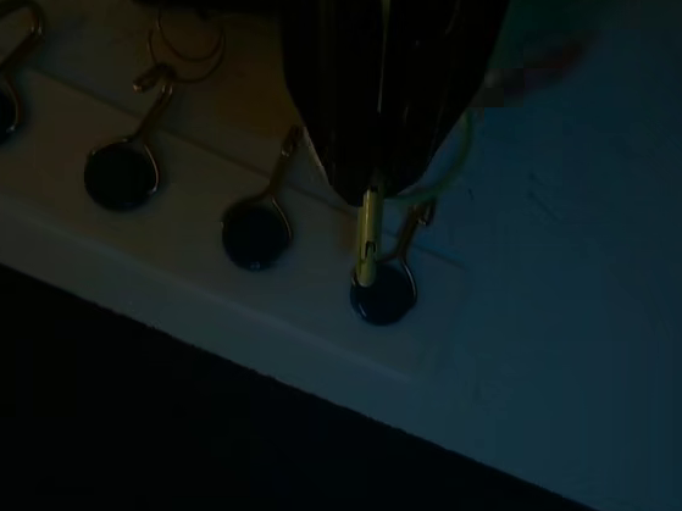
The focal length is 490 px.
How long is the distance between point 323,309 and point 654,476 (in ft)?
0.450

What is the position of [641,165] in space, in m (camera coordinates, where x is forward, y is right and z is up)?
(0.174, 0.107, 0.032)

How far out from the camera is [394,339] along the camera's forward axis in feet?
0.532

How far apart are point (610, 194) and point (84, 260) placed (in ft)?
0.587

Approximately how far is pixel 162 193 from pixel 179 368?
56mm

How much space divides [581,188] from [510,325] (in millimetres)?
54

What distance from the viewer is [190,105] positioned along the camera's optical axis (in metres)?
0.151

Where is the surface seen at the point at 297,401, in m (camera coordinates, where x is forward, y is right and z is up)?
(0.159, -0.015, -0.048)

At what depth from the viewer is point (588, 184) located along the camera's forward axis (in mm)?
171

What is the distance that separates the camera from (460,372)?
0.166 meters

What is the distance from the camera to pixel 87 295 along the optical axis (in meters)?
0.149

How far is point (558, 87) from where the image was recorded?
0.553 ft

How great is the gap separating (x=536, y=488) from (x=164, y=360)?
13.6cm

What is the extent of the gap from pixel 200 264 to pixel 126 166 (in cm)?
3.7

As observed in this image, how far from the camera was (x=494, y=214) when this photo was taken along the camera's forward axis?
0.545ft

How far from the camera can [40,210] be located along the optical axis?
14.6 centimetres

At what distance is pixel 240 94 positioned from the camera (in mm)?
153

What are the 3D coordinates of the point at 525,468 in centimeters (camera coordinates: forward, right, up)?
(17.1, 6.5, -7.5)
